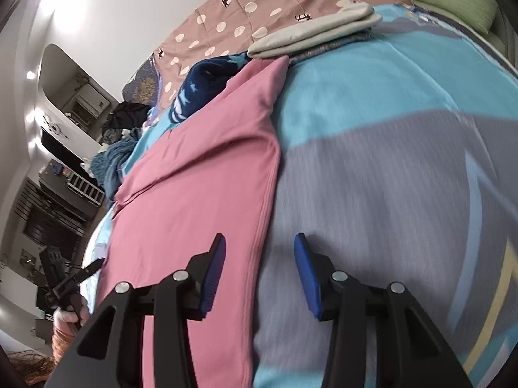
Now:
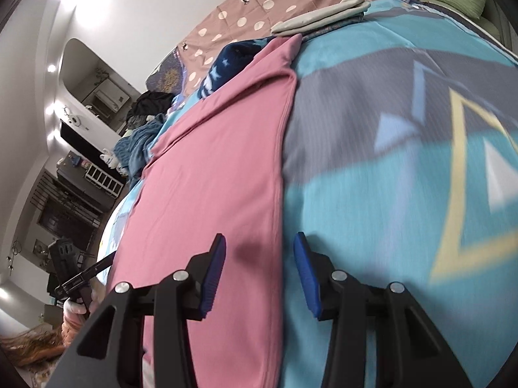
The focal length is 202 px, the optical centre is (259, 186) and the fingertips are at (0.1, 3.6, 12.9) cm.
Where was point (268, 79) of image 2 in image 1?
[240, 140]
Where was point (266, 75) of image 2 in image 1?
[237, 135]
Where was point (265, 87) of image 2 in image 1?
[237, 149]
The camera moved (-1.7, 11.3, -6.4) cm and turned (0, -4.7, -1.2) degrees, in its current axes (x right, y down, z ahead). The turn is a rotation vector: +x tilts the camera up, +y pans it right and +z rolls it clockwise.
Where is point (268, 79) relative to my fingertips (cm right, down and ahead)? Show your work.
In image 1: (240, 140)
Lens distortion: too large to triangulate
Estimated depth ≈ 28.7 cm
Right of the camera ≈ 1.5 cm
Down from the camera ≈ -16.9 cm
From the fingertips = (right, down, depth) - fingertips = (1.5, -16.9, 28.7) - (0.1, 3.6, 12.9) = (1.4, -20.5, 15.8) cm
Would closing now pinch that exact spot? no
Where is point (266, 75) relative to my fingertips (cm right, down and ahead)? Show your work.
In image 1: (237, 135)
Lens distortion: too large to triangulate
Estimated depth ≈ 27.2 cm
Right of the camera ≈ 1.2 cm
Down from the camera ≈ -16.8 cm
From the fingertips = (right, down, depth) - fingertips = (1.2, -16.8, 27.2) - (0.1, 3.6, 12.9) = (1.1, -20.4, 14.3) cm
Would closing now pinch that exact spot? no
